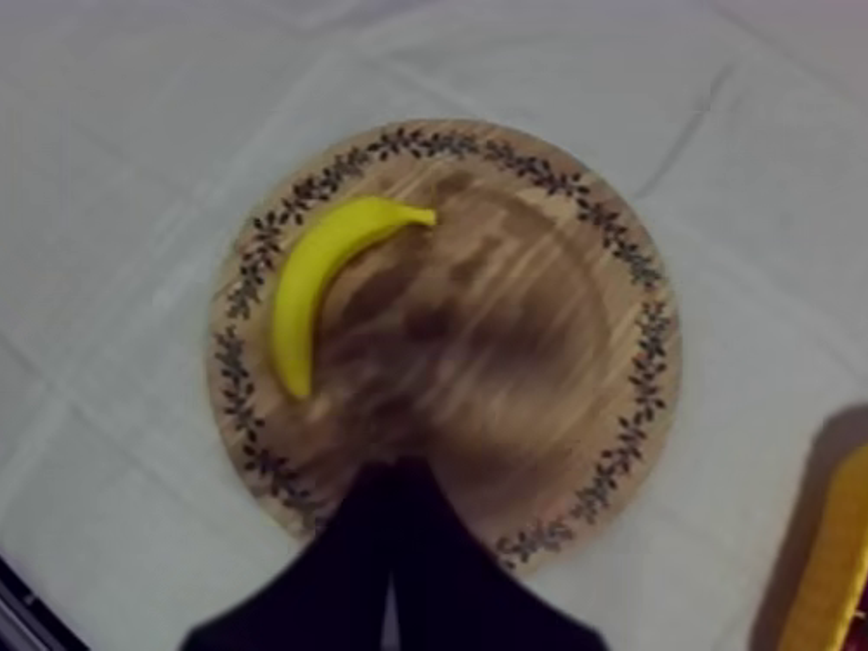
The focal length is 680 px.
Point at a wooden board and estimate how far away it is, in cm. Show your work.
Position in the image: (498, 367)
Endpoints: (212, 301), (679, 376)
Size in pixels = sqrt((679 - 212)^2 + (376 - 301)^2) = 473 px
Physical size: about 31.2 cm
Depth = focal length * physical size / size in pixels = 680 * 31.2 / 473 = 44.9 cm
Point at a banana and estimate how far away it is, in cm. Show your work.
Position in the image: (364, 220)
Endpoints: (272, 359), (389, 200)
Size in pixels = sqrt((389 - 272)^2 + (359 - 200)^2) = 197 px
Physical size: about 12.7 cm
Depth = focal length * physical size / size in pixels = 680 * 12.7 / 197 = 43.8 cm
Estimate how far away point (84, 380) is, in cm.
44.5
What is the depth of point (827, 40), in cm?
47.3
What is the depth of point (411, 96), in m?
0.477
